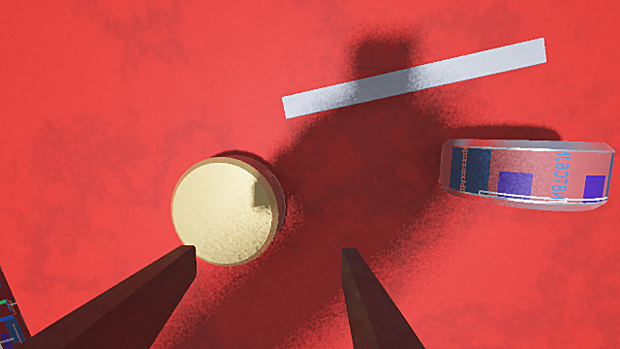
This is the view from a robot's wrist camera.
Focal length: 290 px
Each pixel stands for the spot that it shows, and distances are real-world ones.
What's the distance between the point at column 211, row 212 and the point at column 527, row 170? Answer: 7.8 inches
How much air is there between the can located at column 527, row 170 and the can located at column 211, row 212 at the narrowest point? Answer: 4.5 inches
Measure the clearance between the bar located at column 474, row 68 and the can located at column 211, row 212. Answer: 1.6 inches
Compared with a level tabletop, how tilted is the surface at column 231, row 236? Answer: 0°
